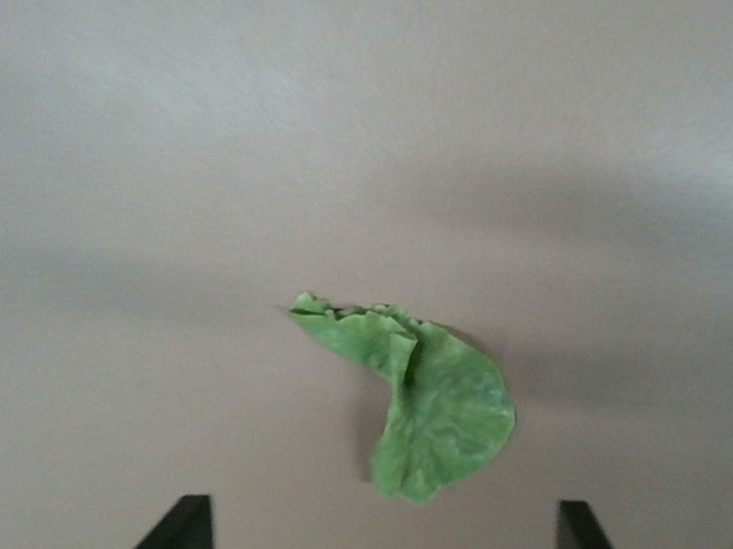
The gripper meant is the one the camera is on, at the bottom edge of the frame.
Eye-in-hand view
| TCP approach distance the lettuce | 7in |
